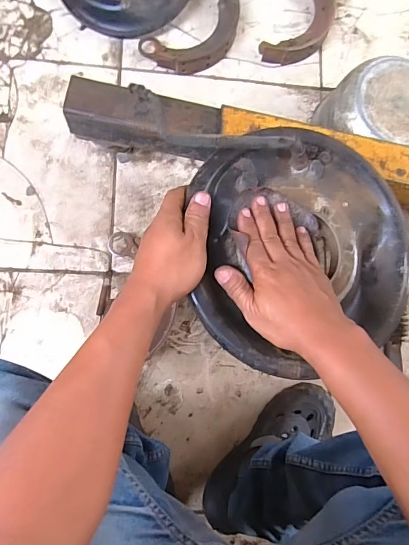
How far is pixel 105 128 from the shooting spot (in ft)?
2.041

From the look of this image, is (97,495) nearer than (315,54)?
Yes

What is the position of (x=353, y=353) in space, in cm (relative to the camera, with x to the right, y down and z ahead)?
(12.4, 6.7, 32.4)

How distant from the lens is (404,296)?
0.446 meters

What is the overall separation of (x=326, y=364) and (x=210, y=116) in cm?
42.8

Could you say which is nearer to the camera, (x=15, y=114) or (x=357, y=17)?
(x=15, y=114)

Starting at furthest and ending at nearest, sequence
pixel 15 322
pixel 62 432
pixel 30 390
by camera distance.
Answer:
pixel 15 322 → pixel 30 390 → pixel 62 432

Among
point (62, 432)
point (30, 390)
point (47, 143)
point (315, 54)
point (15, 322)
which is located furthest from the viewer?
point (315, 54)

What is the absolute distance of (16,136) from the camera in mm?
744

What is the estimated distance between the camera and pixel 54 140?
2.461 ft

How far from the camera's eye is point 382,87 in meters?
0.705

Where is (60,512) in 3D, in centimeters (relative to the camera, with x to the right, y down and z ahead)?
(-8.6, 14.4, 22.9)

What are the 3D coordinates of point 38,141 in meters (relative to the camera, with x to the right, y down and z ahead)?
(-0.300, -0.235, 0.746)

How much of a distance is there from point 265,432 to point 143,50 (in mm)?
731

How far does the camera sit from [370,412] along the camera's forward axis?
308mm

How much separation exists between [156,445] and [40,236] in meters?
0.412

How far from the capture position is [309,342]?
0.343 m

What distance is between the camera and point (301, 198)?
449mm

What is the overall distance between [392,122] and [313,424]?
0.528m

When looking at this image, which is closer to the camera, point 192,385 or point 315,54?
point 192,385

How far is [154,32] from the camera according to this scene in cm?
79.6

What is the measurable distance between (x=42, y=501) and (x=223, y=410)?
49.0cm

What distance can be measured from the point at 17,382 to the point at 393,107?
28.24 inches
